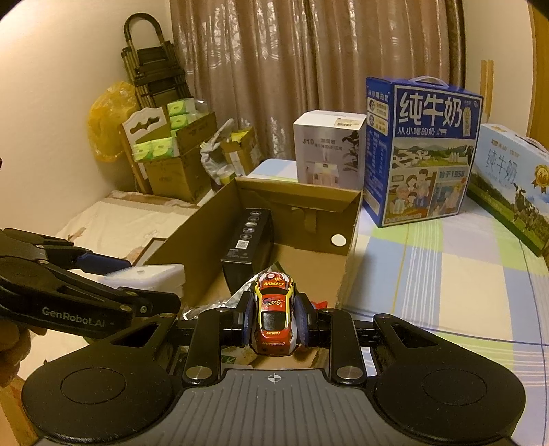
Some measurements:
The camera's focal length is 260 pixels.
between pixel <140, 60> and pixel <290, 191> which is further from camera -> pixel <140, 60>
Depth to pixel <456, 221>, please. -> about 47.0 centimeters
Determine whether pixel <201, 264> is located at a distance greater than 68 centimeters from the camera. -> no
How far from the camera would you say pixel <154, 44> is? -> about 136.5 centimeters
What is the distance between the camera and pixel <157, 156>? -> about 106.3 centimeters
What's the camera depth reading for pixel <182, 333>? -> about 8.4 centimeters
